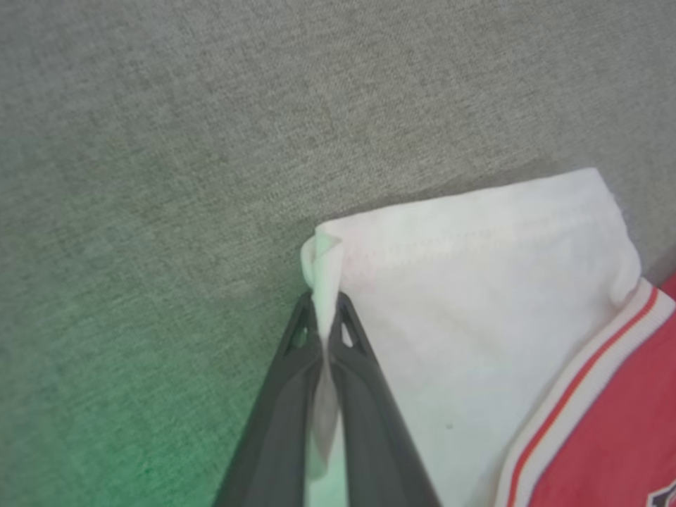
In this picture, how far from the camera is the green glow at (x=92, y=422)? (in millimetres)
Approximately 75 mm.
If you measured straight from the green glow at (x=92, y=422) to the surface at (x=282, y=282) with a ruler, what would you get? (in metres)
Approximately 0.055 m.
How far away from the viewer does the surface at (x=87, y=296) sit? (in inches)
Approximately 3.0 in.
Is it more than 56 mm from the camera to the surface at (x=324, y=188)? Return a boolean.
True
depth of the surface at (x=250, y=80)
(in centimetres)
Approximately 8.9 cm.
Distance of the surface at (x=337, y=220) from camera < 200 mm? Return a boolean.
True
